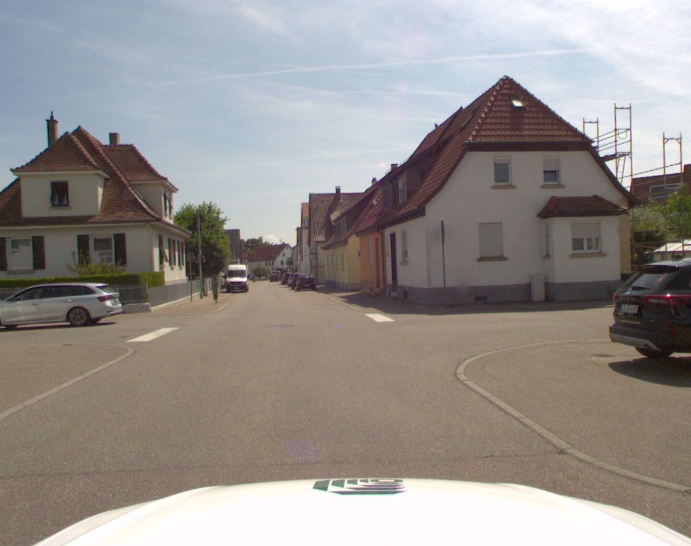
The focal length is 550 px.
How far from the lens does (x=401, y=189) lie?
28.1 m

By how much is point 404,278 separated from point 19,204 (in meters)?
19.8

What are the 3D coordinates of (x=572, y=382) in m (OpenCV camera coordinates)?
(3.01, 1.43, 7.26)

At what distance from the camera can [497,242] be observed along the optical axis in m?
21.9

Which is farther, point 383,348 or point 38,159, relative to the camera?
point 38,159

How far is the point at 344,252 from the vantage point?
143 ft

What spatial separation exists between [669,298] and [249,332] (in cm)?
964

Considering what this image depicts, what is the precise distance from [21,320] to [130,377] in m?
11.5

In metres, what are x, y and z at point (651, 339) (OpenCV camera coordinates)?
(4.28, 0.91, 7.64)

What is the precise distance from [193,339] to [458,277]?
11882 millimetres

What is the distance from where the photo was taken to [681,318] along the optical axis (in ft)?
24.6

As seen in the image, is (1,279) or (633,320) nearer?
(633,320)

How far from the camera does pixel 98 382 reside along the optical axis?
26.2ft

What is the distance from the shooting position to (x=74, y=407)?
20.9 feet

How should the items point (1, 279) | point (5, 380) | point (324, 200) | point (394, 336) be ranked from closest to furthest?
point (5, 380), point (394, 336), point (1, 279), point (324, 200)

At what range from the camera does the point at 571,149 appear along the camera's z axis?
875 inches

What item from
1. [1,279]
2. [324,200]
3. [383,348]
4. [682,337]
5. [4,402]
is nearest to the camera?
[4,402]

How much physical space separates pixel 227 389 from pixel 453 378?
3153 millimetres

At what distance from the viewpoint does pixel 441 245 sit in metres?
21.5

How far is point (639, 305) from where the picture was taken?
7.94 m

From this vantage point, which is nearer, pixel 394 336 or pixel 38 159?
pixel 394 336

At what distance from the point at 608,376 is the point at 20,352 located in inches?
424

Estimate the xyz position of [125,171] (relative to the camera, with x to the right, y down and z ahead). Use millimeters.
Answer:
(-13015, -5940, 32692)
